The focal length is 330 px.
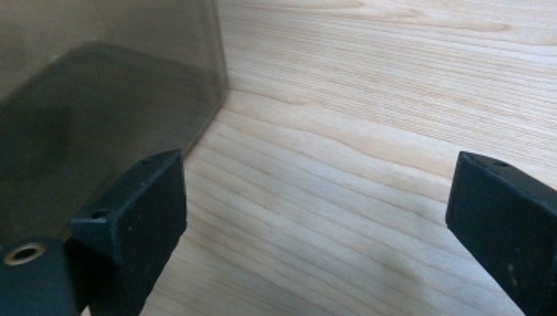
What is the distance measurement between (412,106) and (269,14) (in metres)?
0.114

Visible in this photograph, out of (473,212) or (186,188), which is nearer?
(473,212)

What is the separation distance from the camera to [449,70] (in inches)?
6.62

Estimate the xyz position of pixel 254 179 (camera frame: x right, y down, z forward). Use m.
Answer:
(-0.010, 0.009, 0.143)

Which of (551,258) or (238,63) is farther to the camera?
(238,63)

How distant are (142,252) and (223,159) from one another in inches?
3.17

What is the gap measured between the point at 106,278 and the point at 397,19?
0.658 ft

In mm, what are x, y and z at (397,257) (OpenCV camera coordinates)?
(43, 35, 118)

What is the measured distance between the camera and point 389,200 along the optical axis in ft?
0.429

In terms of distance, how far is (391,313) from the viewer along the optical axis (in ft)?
0.354

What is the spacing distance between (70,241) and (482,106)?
0.549 ft

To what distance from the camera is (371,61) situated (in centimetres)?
17.8

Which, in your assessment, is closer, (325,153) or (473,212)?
(473,212)

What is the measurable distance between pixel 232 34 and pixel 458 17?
13.6 cm

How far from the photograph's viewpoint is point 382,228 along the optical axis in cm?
12.5

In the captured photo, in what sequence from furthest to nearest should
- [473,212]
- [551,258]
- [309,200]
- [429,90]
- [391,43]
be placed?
1. [391,43]
2. [429,90]
3. [309,200]
4. [473,212]
5. [551,258]

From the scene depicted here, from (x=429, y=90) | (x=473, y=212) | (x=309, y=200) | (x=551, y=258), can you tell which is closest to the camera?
(x=551, y=258)

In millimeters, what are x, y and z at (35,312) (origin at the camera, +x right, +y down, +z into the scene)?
(-35, 23, 49)

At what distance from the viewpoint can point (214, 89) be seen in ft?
0.538

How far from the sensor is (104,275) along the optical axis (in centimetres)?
6.6

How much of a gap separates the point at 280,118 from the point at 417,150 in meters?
0.064

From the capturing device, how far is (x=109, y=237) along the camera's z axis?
6.3 centimetres

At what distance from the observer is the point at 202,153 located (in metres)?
0.154
